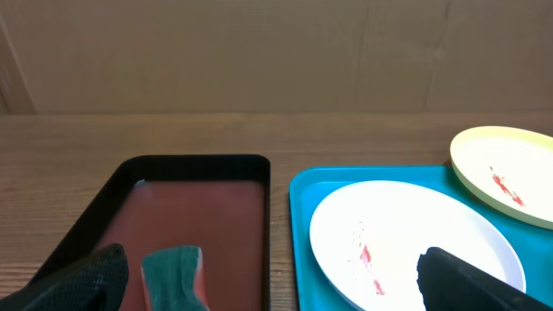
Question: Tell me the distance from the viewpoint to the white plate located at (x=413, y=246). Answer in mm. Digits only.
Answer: 301

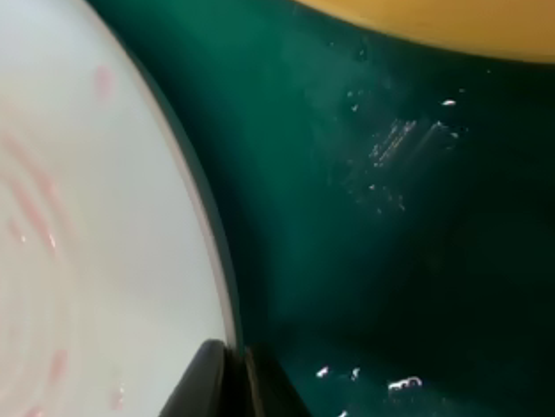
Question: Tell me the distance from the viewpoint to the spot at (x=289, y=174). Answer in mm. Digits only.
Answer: 108

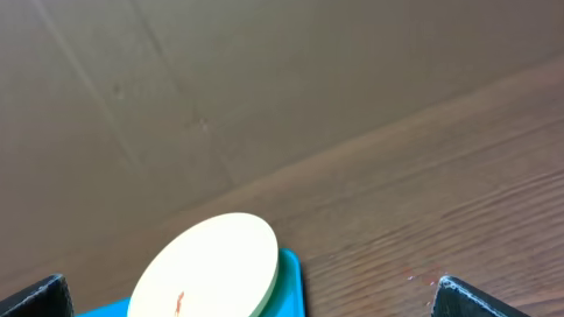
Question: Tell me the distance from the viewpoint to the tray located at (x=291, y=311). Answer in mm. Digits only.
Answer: 353

